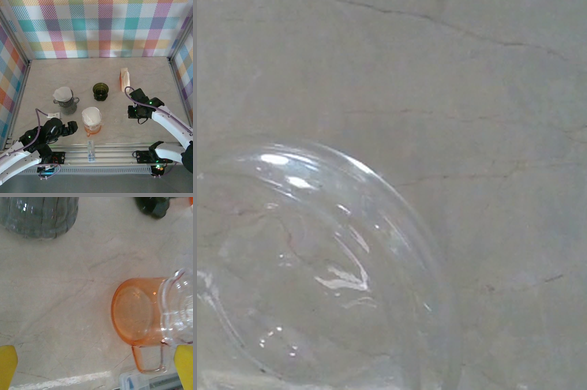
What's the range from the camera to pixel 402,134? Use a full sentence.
In camera coordinates, pixel 402,134 has a depth of 190 mm.
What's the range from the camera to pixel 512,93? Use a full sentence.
In camera coordinates, pixel 512,93 has a depth of 190 mm.
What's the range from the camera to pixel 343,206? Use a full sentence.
In camera coordinates, pixel 343,206 has a depth of 187 mm.
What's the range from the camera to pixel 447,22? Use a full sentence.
In camera coordinates, pixel 447,22 has a depth of 187 mm.
